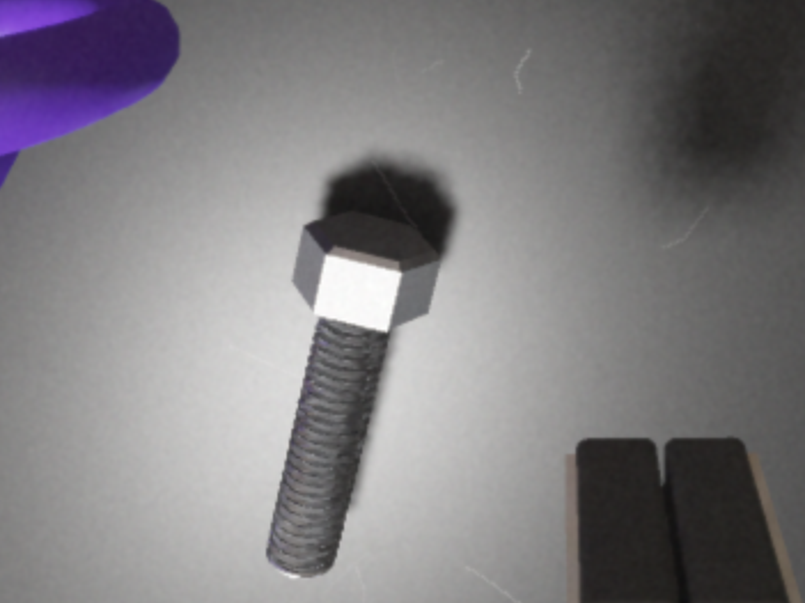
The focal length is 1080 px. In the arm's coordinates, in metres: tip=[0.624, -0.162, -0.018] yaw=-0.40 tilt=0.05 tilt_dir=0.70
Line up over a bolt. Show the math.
Bolt: at (345, 363)
Where the gripper would land: (619, 310)
Error right in the image ≈ -0.044 m
Error up in the image ≈ -0.002 m
Image right, in the arm's axes = (cos(yaw), sin(yaw)) = (cos(-0.40), sin(-0.40)) = (0.921, -0.389)
Image up, in the arm's axes = (-sin(yaw), cos(yaw)) = (0.389, 0.921)
Move = error right × image right + error up × image up = -0.044 × (0.921, -0.389) + (-0.002) × (0.389, 0.921) = (-0.041, 0.015) m
Target = tip + move = (0.624, -0.162) + (-0.041, 0.015) = (0.583, -0.147) m
Distance to move = √((-0.041)² + 0.015²) = 0.044 m
Already lined up (within 0.02 m)? 0.044 ≥ 0.02, so no
